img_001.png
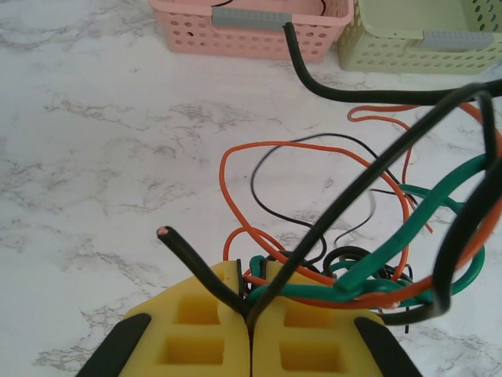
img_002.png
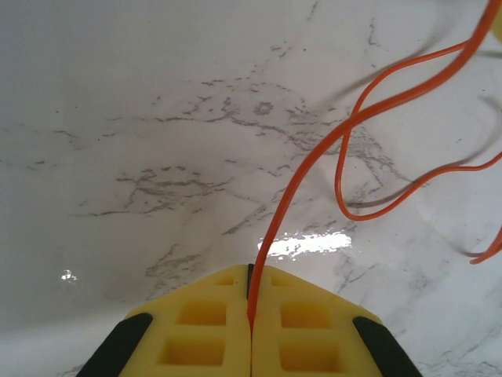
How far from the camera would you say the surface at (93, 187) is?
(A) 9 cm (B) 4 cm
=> A
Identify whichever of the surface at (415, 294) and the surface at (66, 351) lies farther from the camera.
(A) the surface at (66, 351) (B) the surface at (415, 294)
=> B
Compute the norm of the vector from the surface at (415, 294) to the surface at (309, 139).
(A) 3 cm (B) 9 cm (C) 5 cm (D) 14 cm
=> B
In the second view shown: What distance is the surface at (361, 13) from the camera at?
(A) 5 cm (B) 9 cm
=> B
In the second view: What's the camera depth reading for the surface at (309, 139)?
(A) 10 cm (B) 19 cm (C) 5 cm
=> A
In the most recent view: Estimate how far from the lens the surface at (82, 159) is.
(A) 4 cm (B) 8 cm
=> B
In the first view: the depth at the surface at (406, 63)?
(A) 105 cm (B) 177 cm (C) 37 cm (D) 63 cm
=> C
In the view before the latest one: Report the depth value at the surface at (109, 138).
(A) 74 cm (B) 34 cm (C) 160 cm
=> B
